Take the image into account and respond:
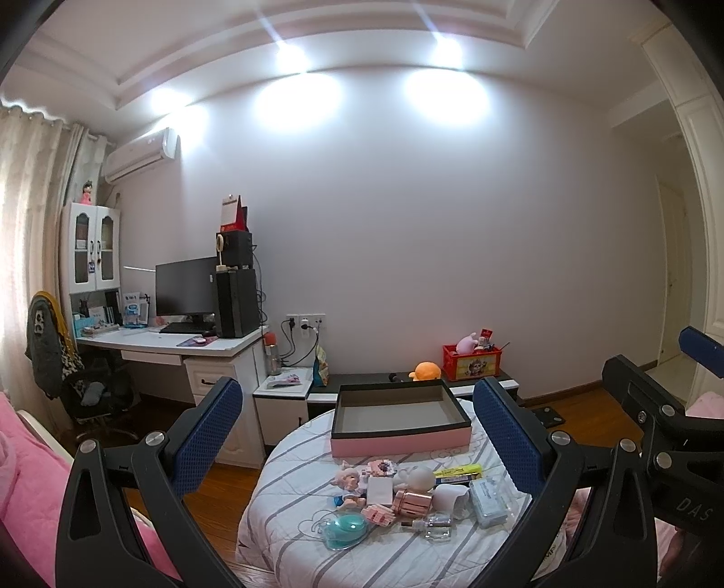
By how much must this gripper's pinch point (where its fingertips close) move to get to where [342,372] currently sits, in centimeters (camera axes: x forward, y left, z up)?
(159.4, 8.1, -43.9)

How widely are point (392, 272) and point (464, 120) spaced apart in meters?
1.20

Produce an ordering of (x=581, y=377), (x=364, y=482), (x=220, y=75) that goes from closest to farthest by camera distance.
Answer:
(x=364, y=482)
(x=220, y=75)
(x=581, y=377)

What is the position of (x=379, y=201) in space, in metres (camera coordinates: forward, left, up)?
(1.618, -0.147, 0.584)

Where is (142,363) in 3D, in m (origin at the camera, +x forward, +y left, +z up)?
(1.865, 1.855, -0.574)

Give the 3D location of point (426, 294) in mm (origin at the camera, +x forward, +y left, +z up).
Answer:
(1658, -429, 20)

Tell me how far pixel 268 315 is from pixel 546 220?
6.617 ft

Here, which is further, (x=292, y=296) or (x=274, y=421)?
(x=292, y=296)

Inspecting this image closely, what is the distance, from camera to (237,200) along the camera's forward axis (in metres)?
1.41

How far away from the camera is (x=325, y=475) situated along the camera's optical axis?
1.396ft

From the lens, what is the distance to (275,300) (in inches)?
67.01

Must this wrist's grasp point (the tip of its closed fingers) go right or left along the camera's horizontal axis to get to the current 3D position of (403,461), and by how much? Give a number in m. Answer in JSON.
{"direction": "right", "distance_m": 0.092}

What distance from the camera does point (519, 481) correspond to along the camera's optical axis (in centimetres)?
6.4

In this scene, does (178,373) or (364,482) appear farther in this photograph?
(178,373)

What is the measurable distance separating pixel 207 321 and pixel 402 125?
181.4 centimetres

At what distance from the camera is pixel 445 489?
1.062ft

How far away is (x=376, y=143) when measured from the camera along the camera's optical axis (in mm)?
1584

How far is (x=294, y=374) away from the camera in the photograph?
1.54 m

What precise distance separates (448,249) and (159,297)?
1.94 m

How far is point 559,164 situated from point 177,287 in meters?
2.89

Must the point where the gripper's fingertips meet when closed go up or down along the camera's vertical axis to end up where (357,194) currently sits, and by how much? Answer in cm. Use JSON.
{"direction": "up", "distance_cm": 66.2}

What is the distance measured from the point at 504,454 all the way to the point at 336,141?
6.099ft

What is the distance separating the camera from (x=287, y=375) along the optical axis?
161.2cm

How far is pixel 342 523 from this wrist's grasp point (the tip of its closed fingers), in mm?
310

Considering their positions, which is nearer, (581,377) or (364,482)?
(364,482)

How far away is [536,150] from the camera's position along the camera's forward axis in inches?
60.13

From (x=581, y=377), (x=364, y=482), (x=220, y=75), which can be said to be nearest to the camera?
(x=364, y=482)
